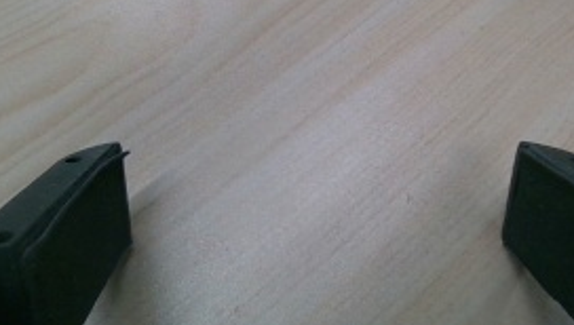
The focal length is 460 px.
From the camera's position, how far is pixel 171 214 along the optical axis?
0.349 feet

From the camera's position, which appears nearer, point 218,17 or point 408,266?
point 408,266

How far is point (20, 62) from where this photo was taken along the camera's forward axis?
123mm

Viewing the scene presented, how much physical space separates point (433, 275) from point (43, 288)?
0.251 feet

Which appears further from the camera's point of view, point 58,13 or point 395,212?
point 58,13

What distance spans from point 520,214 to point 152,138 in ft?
0.273

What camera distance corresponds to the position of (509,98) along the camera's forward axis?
0.122m

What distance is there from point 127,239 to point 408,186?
2.59 inches

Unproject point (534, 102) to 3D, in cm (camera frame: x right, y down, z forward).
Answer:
(6.5, -1.6, 12.2)

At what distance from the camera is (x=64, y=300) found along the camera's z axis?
0.069 meters

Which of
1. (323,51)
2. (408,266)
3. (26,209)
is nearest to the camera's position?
(26,209)

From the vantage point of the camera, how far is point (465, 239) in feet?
0.347

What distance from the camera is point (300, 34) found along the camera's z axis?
5.09 inches

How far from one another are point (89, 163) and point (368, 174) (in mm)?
63

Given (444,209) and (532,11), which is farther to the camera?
(532,11)

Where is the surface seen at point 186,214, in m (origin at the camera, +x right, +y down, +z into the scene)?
(-0.023, 0.012, 0.106)

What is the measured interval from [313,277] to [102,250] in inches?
1.75

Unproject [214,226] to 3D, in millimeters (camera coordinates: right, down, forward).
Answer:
(-17, 15, 105)

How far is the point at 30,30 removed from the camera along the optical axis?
0.128 m

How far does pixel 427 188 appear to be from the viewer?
0.363 ft

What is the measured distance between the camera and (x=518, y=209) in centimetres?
8.8

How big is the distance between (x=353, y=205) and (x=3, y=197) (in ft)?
0.272

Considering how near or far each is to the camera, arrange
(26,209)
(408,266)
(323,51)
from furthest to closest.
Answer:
1. (323,51)
2. (408,266)
3. (26,209)
